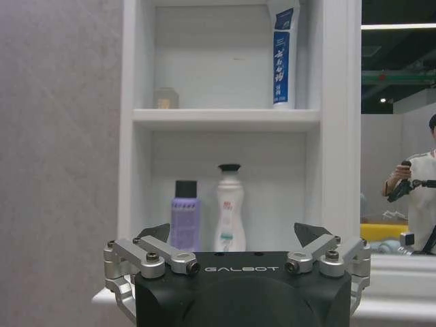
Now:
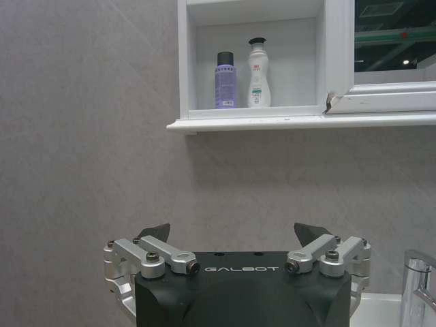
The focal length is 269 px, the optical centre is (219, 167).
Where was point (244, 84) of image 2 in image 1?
[213, 206]
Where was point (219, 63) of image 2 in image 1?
[177, 194]
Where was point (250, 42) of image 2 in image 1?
[220, 167]
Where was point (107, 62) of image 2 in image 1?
[33, 164]
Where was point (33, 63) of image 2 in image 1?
out of view
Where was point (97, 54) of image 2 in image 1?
[22, 152]
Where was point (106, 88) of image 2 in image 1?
[30, 198]
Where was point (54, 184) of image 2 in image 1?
out of view
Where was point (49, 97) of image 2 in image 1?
out of view
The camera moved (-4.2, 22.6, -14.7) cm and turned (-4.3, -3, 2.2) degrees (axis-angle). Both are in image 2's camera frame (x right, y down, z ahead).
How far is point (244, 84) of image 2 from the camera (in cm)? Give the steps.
In image 1: (213, 206)
Lens distortion: small
Without the rotation = (213, 206) rotated by (4.3, 3, -2.2) degrees = (228, 186)
Parallax in y = 186 - 84 = 102 px
Pixels from centre = 186 - 167 = 19 px
Depth = (focal length × move down - pixels from centre × move ahead) / parallax = (269 × 22.6 - 19 × (-14.7)) / 102 = (6079.4 - (-279.3)) / 102 = 6358.7 / 102 = 62.3 cm
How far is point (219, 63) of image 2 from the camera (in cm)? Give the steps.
In image 1: (177, 194)
Lens distortion: small
Without the rotation = (177, 194) rotated by (4.3, 3, -2.2) degrees = (192, 175)
Parallax in y = 175 - 63 = 112 px
Pixels from centre = 175 - 167 = 8 px
Depth = (focal length × move down - pixels from centre × move ahead) / parallax = (269 × 22.6 - 8 × (-14.7)) / 112 = (6079.4 - (-117.6)) / 112 = 6197 / 112 = 55.3 cm
